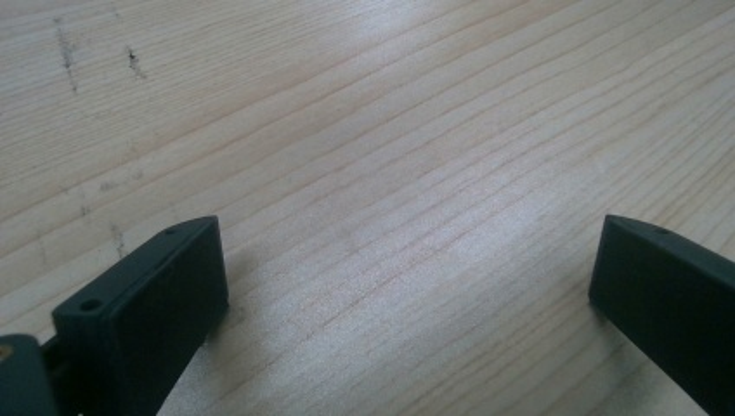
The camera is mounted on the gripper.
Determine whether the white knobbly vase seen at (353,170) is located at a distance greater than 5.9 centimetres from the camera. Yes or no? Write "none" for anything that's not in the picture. none
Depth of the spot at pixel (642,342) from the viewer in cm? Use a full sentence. The distance between the lens and the spot at pixel (642,342) is 7.8 centimetres.
